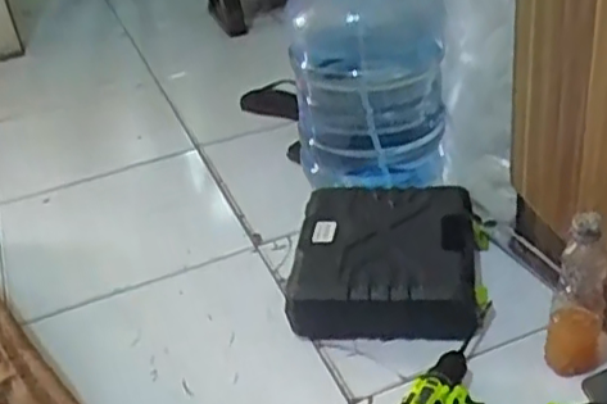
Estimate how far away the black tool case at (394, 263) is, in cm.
117.9
